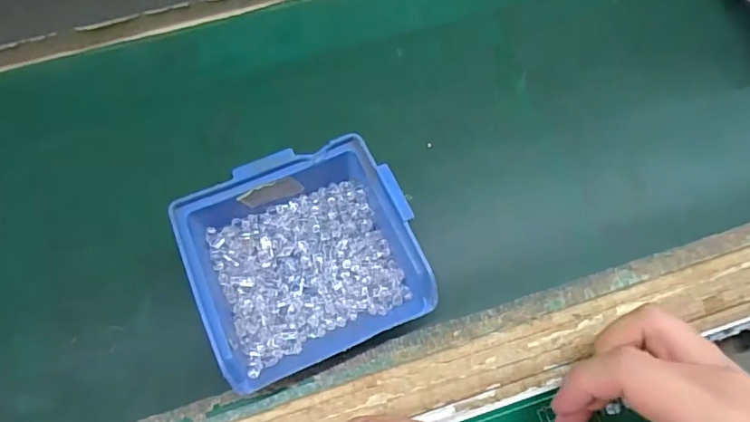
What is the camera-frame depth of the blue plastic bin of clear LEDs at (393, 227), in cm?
26.7
